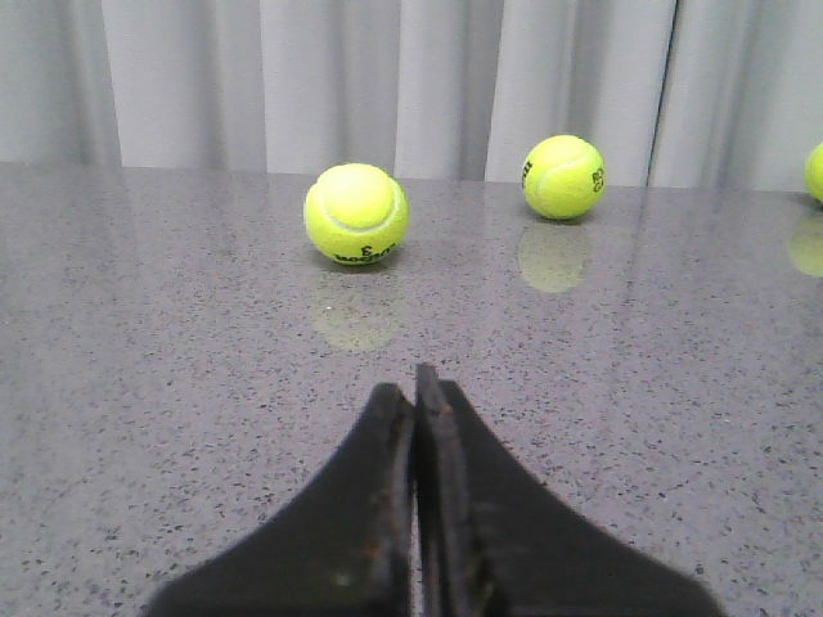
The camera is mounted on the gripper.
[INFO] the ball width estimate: 6.4 centimetres.
